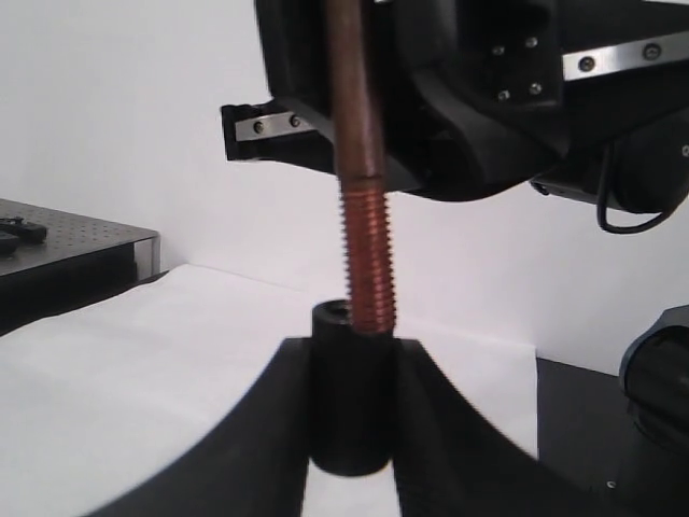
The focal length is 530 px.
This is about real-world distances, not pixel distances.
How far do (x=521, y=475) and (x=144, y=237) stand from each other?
89.9 centimetres

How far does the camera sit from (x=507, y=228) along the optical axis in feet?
2.476

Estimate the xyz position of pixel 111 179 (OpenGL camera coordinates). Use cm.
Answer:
(-40.1, 9.6, -91.8)

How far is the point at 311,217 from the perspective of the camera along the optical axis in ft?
2.691

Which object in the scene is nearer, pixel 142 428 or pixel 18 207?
pixel 142 428

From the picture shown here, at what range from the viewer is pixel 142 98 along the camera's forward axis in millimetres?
865

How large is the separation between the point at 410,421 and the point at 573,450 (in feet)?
1.822

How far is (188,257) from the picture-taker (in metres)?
0.906

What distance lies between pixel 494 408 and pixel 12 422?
19.08 inches

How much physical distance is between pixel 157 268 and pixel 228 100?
321 millimetres

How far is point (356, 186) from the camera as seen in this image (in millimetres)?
102

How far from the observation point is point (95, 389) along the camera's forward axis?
54.5 cm

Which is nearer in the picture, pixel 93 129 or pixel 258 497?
pixel 258 497

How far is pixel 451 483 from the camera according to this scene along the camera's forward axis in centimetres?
6.5

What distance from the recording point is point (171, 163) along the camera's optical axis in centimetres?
87.4

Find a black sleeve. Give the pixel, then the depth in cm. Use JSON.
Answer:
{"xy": [350, 389], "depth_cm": 10.5}

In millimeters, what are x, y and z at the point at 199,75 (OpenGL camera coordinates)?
(-225, 247, -827)

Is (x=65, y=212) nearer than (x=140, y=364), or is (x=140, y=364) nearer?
(x=140, y=364)
